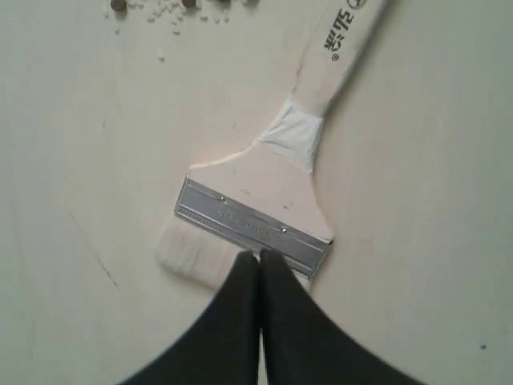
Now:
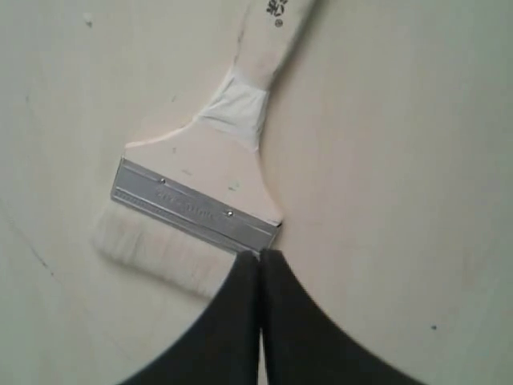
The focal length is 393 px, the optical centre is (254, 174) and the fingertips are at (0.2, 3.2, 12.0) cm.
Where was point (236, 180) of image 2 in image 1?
[291, 200]
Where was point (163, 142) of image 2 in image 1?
[224, 164]
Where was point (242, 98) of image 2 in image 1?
[299, 125]
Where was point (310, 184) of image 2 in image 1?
[361, 204]
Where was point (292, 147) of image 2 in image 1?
[344, 170]
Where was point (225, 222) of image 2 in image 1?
[279, 238]
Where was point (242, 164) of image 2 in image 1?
[297, 184]
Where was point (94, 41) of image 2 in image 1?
[164, 74]
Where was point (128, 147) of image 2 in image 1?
[192, 169]
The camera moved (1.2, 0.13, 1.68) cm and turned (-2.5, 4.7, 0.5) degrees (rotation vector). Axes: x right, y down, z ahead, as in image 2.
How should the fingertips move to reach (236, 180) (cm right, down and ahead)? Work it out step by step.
Same point in image 1: (291, 200)
Lens distortion: small
Without the rotation = (291, 200) rotated by (2.5, -4.7, -0.5) degrees = (259, 183)
Parallax in x = 259 - 236 = 23 px
Pixels from centre = 259 - 254 = 5 px
Depth = (focal length * move right - pixels from centre * move ahead) / parallax = (393 * 1.2 - 5 * 1.68) / 23 = (471.6 - 8.4) / 23 = 463.2 / 23 = 20.1 cm
Right of the camera = (x - centre x) * depth / focal length = (236 - 254) * 20.1 / 393 = -0.9 cm
Down from the camera = (y - centre y) * depth / focal length = (180 - 174) * 20.1 / 393 = 0.3 cm
Offset = (right, down, depth) - fingertips = (-0.9, 0.3, 20.1) - (0.2, 3.2, 12.0) = (-1.1, -2.9, 8.1) cm
If I closed now, would that point be between the fingertips? no
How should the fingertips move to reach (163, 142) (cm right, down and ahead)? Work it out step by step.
Same point in image 1: (224, 164)
Lens distortion: small
Without the rotation = (224, 164) rotated by (2.5, -4.7, -0.5) degrees = (191, 147)
Parallax in x = 191 - 163 = 28 px
Pixels from centre = 191 - 254 = -63 px
Depth = (focal length * move right - pixels from centre * move ahead) / parallax = (393 * 1.2 - (-63) * 1.68) / 28 = (471.6 - (-105.84)) / 28 = 577.44 / 28 = 20.6 cm
Right of the camera = (x - centre x) * depth / focal length = (163 - 254) * 20.6 / 393 = -4.8 cm
Down from the camera = (y - centre y) * depth / focal length = (142 - 174) * 20.6 / 393 = -1.7 cm
Offset = (right, down, depth) - fingertips = (-4.8, -1.7, 20.6) - (0.2, 3.2, 12.0) = (-5.0, -4.9, 8.6) cm
If I closed now, would that point be between the fingertips? no
